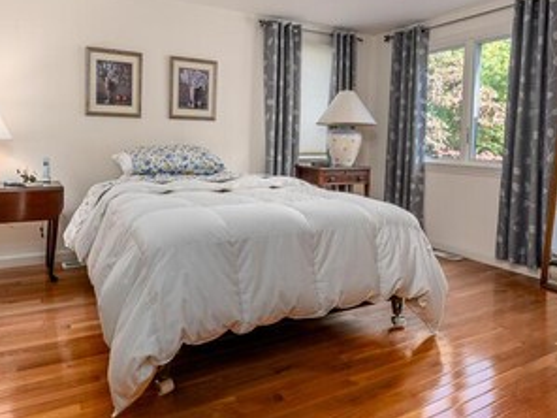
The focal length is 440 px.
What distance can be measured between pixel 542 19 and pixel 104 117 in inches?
137

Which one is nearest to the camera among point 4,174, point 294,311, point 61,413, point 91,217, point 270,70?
point 61,413

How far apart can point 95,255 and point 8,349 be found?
1.85 feet

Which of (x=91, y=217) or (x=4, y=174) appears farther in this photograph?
(x=4, y=174)

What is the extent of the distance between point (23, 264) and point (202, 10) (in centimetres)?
261

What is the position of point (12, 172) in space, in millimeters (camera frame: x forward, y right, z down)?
(3245, -2053, -300)

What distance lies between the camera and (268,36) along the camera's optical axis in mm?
4085

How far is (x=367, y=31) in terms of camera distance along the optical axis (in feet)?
15.3

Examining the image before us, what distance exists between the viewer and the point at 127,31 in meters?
3.48

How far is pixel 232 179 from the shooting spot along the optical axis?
3105mm

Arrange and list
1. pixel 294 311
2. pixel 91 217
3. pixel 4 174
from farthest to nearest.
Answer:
pixel 4 174, pixel 91 217, pixel 294 311

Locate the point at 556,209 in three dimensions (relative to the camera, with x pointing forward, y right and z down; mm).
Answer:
(3375, 2015, -27)

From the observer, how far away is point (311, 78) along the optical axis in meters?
4.55

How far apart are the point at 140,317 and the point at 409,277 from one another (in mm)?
1353

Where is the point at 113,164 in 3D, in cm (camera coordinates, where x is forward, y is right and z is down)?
(361, -140, -40)

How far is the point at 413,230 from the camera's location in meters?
2.36

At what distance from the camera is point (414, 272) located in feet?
7.68

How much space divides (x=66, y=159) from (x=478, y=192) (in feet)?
11.6

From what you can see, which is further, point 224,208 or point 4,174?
point 4,174

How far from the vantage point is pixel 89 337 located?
7.48 ft

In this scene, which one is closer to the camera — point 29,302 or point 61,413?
point 61,413

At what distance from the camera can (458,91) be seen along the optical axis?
4.09m

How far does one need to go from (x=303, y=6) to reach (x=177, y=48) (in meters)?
1.20
